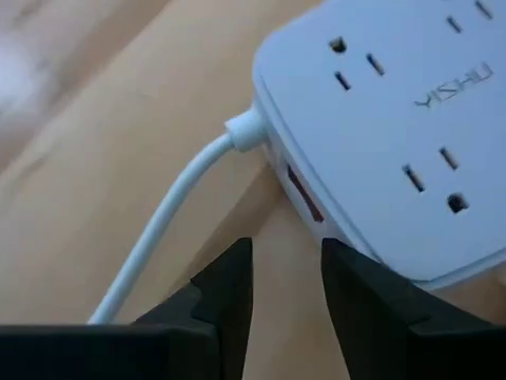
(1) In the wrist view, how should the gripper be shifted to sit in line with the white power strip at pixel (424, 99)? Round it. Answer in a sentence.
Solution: The move is 4cm right and 5cm up.
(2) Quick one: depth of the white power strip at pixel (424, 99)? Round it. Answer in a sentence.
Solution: The white power strip at pixel (424, 99) sits about 10cm away.
